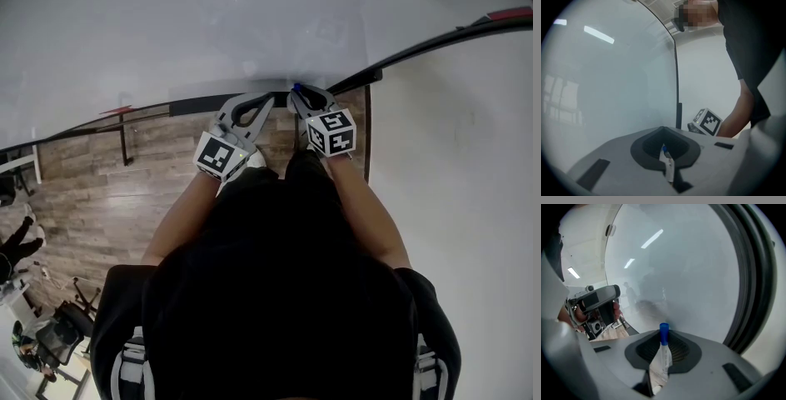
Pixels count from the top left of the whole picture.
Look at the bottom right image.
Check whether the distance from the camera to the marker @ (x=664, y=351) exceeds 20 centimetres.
no
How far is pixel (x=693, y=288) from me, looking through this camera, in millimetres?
around 67 millimetres
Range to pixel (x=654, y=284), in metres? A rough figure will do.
around 0.11 metres
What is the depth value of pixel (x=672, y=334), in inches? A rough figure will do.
around 4 inches
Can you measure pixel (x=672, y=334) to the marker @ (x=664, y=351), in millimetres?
around 57 millimetres
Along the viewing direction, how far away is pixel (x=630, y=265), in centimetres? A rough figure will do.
around 13 centimetres
